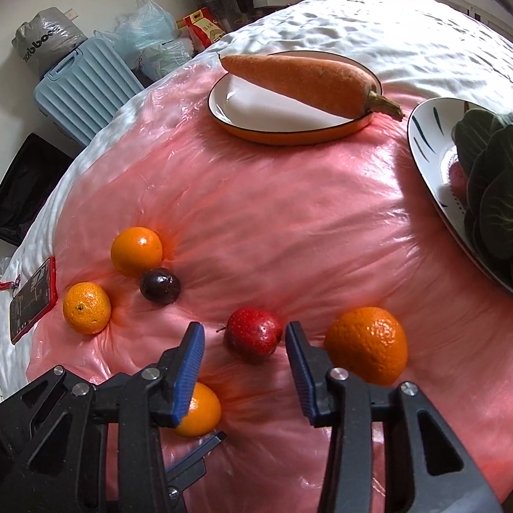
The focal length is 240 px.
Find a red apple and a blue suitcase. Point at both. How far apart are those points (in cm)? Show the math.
Red apple: pixel (253, 334), depth ≈ 11.4 cm
Blue suitcase: pixel (82, 101), depth ≈ 78.5 cm
Gap in the image plane ≈ 115.8 cm
Depth gap = 78.5 - 11.4 = 67.1 cm
Total distance = sqrt(gap in the image plane^2 + depth gap^2) = sqrt(115.8^2 + 67.1^2) = 133.8 cm
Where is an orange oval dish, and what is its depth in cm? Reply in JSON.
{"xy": [283, 134], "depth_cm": 15.9}
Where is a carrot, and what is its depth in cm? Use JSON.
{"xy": [300, 85], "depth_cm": 15.7}
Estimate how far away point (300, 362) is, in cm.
8.3
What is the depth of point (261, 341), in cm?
11.3
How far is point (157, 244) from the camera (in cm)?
17.0
